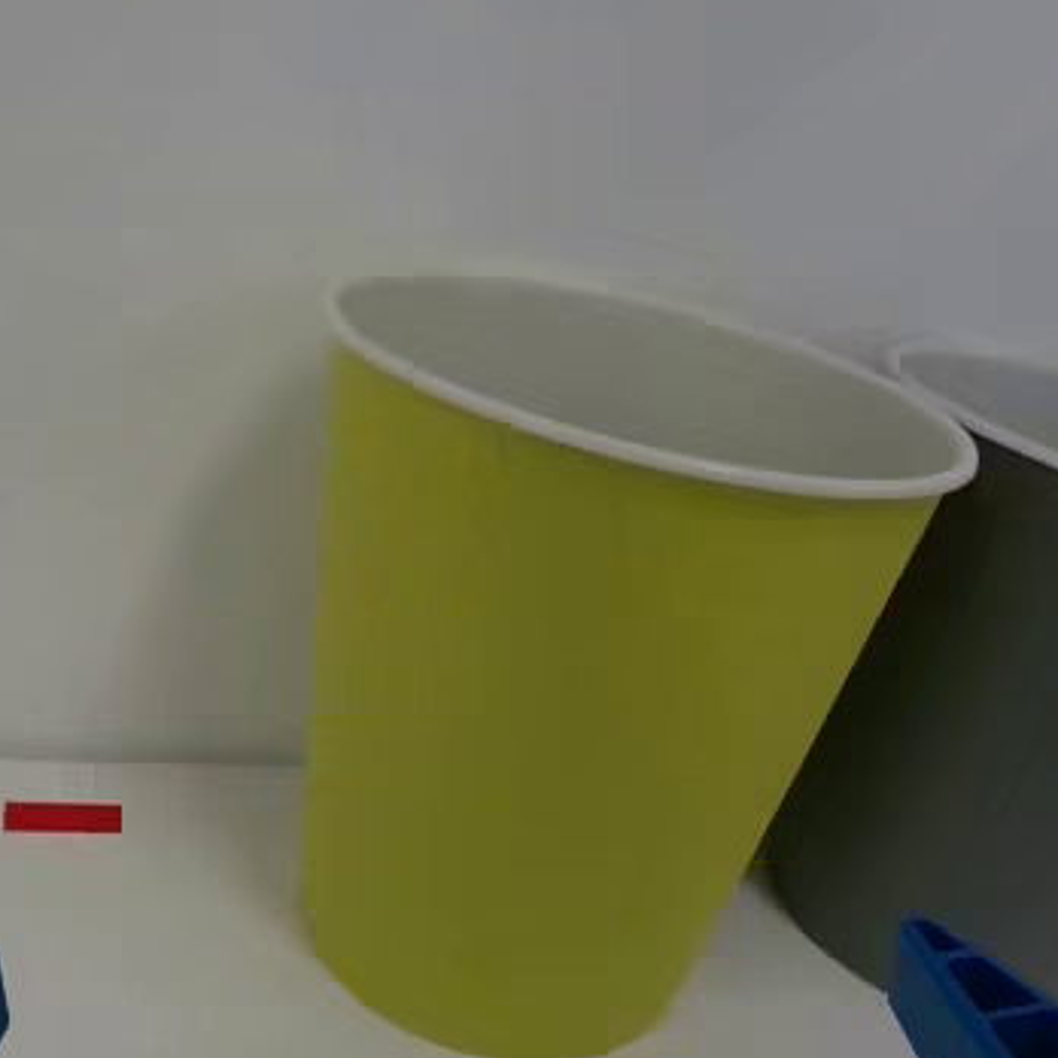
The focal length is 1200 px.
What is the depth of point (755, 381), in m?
0.450
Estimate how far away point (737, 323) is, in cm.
48.6
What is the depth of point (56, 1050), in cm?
38.2
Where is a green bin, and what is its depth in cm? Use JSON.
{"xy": [554, 709], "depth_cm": 34.4}
